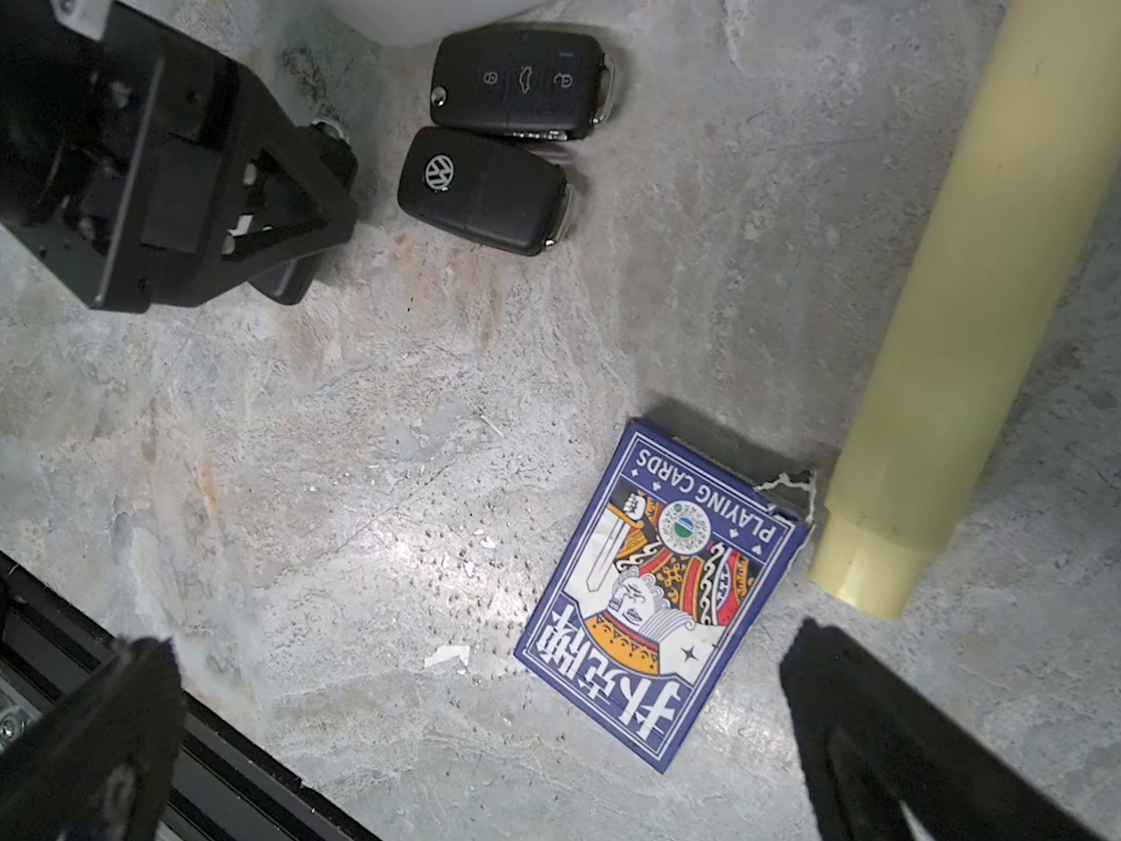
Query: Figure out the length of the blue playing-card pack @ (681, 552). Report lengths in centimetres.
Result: 8.6 cm
